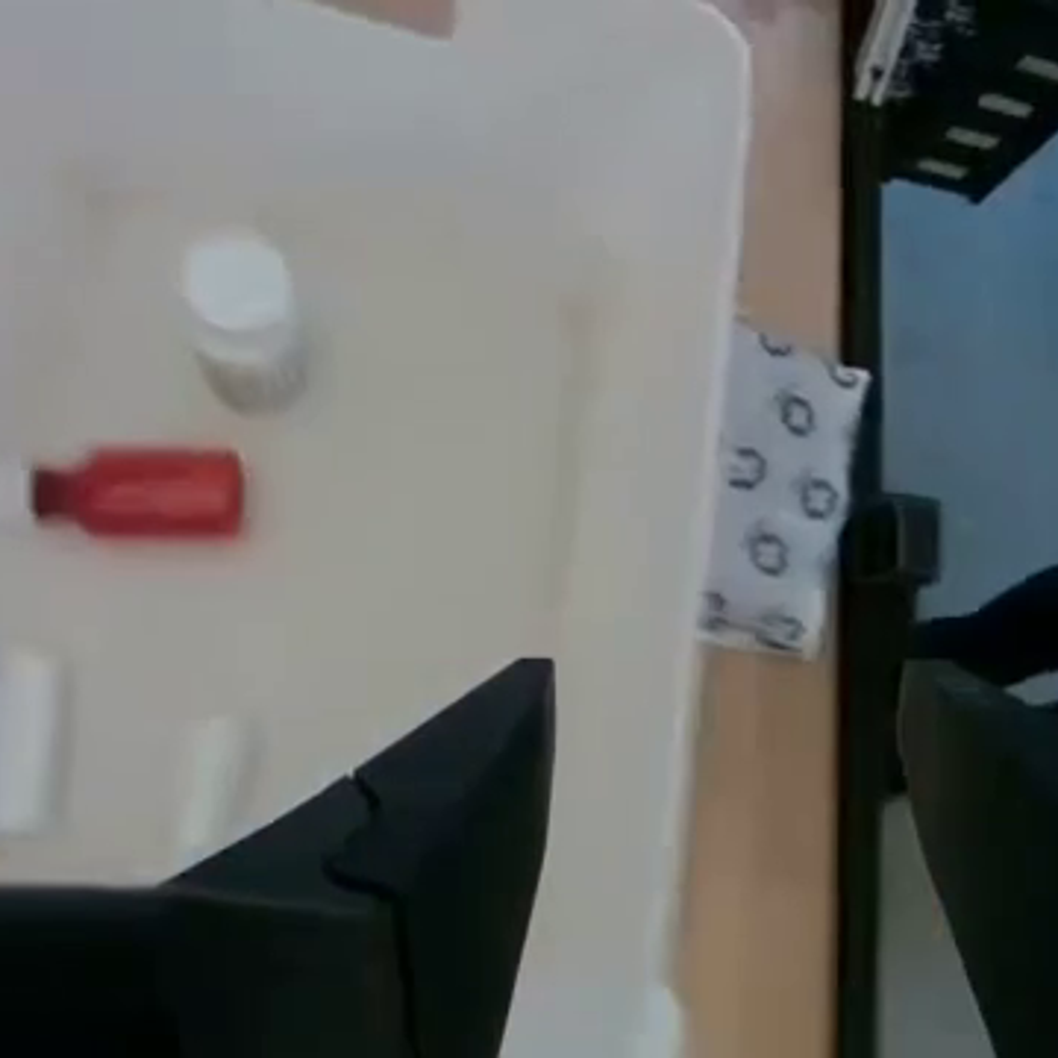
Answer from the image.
| viewer distance to the white bottle at (233, 277) | 40.3 centimeters |
| the white bottle at (233, 277) grip opening | 4.5 centimeters |
